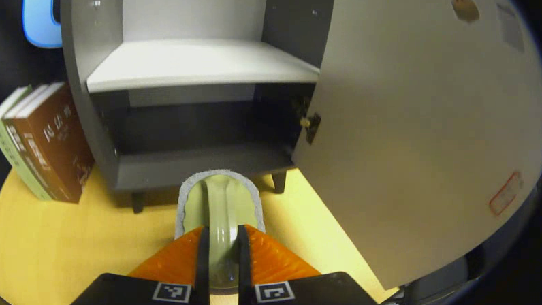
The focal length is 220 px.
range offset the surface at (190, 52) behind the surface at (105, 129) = 58 millimeters.
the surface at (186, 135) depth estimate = 428 millimeters.
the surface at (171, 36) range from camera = 406 millimeters.
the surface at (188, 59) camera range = 283 millimeters.
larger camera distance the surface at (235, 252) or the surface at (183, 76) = The surface at (183, 76).
